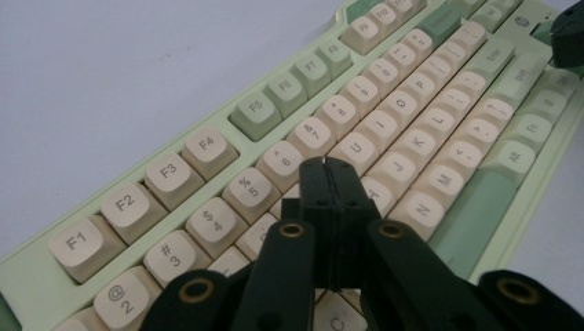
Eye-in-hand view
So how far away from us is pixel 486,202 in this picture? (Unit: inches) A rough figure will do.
5 inches from the camera.
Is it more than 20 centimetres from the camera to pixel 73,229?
No.
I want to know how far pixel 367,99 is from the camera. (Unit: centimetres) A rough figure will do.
Close to 15 centimetres.
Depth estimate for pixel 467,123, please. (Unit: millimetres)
About 149 millimetres.
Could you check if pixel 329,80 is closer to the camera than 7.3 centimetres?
No.
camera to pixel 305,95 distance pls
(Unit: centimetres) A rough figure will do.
The camera is 15 centimetres from pixel 305,95.
